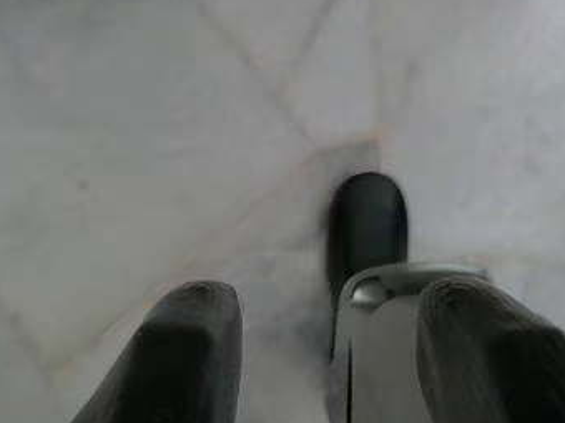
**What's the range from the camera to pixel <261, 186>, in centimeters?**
64.4 centimeters

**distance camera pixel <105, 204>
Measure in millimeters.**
646 millimeters

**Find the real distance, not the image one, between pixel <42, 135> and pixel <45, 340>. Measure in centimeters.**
19.7 centimeters

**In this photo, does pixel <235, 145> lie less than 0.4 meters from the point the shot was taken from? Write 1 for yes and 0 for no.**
0

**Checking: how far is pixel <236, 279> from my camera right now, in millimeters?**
643 millimeters

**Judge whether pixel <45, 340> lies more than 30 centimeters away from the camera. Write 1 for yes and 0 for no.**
1

